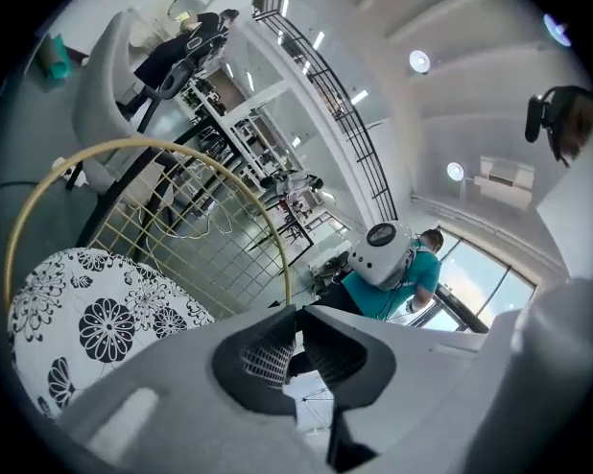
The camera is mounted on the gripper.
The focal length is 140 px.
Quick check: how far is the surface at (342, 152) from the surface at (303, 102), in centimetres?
148.9

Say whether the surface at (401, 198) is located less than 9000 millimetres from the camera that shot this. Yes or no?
yes

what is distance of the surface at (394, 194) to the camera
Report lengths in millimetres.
4449

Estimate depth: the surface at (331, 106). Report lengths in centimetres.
290.4

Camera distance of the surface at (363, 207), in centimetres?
397.6

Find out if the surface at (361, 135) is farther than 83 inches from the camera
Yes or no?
yes

